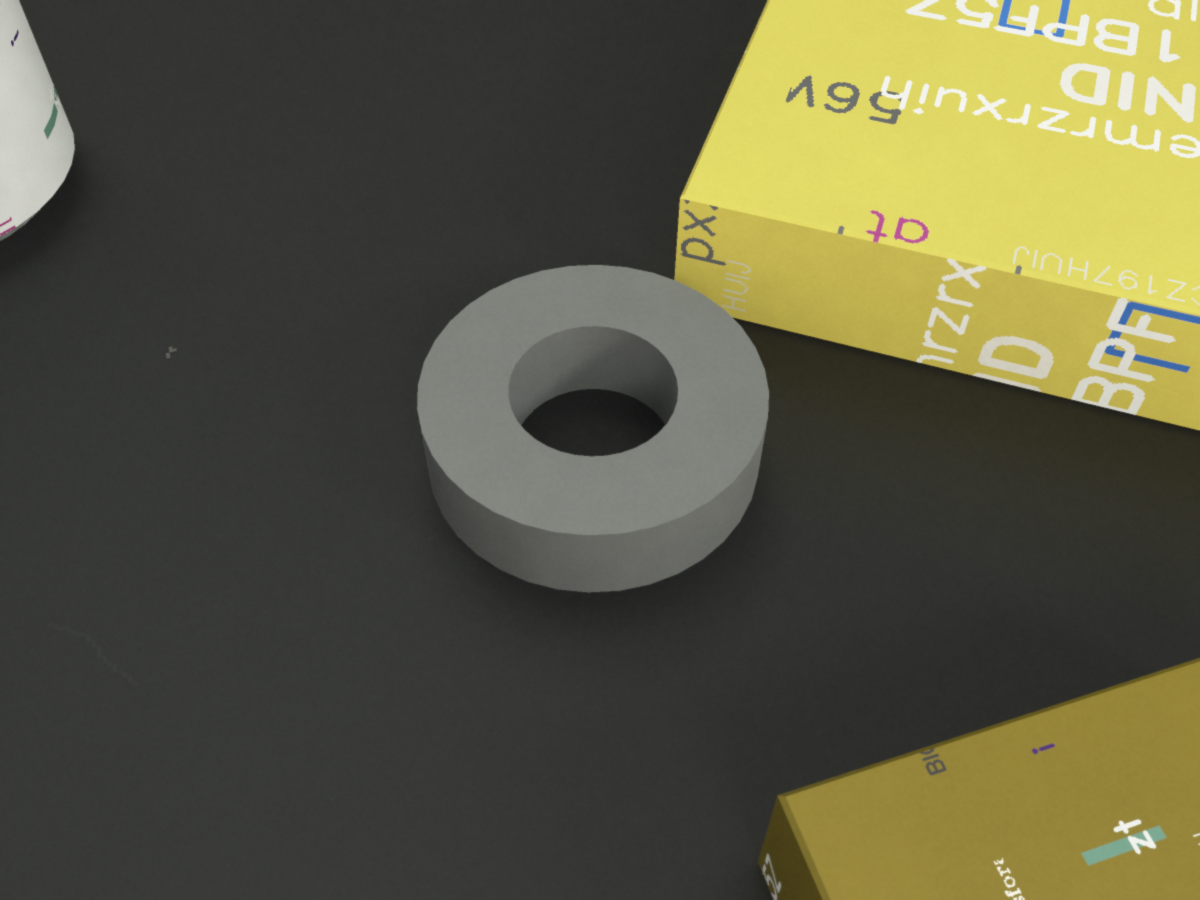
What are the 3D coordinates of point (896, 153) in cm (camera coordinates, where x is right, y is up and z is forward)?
(6.1, 6.1, 25.9)

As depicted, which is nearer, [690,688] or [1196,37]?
[690,688]

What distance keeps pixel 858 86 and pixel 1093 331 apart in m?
0.074

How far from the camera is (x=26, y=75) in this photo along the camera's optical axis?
0.892 feet

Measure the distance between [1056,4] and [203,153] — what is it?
20.5cm

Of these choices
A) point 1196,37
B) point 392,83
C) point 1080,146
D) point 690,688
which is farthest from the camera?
point 392,83

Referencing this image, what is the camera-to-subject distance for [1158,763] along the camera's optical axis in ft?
0.594

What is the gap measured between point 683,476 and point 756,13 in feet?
0.570

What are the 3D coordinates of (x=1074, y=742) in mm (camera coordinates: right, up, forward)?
(69, -43, 183)

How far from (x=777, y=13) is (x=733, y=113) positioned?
3.8 centimetres

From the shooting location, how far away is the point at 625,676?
22.1cm

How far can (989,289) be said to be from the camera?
0.244m

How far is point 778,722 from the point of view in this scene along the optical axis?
0.216m

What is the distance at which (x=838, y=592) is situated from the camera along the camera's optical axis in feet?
0.760

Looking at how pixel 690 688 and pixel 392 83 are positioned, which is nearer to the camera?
pixel 690 688

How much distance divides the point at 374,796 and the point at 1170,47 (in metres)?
0.233

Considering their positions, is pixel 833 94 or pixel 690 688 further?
pixel 833 94

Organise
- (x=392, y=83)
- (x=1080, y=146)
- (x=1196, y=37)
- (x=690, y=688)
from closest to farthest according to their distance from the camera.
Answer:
(x=690, y=688) < (x=1080, y=146) < (x=1196, y=37) < (x=392, y=83)

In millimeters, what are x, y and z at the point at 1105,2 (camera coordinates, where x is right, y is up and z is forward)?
(117, 104, 292)

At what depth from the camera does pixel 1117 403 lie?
25.6 centimetres

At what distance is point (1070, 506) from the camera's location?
0.244m

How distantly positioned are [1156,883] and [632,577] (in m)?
0.098

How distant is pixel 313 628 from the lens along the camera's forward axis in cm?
22.7
